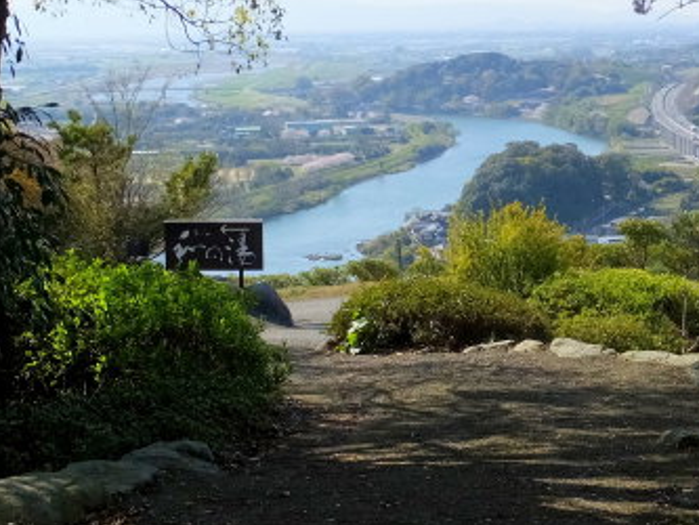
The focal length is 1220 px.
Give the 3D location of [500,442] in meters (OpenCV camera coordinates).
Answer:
(0.77, 0.91, 6.26)

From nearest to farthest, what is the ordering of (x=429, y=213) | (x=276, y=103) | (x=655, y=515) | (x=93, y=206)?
(x=655, y=515) < (x=93, y=206) < (x=429, y=213) < (x=276, y=103)

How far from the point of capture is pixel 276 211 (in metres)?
27.1

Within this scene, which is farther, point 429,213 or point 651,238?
point 429,213

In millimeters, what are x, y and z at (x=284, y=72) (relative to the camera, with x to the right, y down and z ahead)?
(-2681, -7816, 49693)

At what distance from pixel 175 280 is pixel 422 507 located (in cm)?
319

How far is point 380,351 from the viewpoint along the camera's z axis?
1011 cm

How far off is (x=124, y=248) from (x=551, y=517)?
10.9 m

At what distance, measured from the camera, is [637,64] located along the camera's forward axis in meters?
39.4

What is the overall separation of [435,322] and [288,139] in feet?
77.9

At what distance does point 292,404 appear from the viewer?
750 centimetres

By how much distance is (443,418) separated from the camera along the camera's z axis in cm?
689

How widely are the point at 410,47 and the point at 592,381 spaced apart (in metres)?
54.9

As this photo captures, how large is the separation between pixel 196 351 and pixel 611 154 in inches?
775

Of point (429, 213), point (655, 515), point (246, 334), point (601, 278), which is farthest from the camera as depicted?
point (429, 213)

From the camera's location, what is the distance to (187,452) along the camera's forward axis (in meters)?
5.81

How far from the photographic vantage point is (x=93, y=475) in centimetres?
509

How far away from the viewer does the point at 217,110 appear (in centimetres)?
3554

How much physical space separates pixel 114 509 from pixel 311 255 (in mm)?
18265

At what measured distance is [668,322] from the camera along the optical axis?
407 inches

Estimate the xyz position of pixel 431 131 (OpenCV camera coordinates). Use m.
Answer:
(2.46, -3.94, 36.24)

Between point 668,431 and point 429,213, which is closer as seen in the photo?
point 668,431

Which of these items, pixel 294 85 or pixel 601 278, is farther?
pixel 294 85
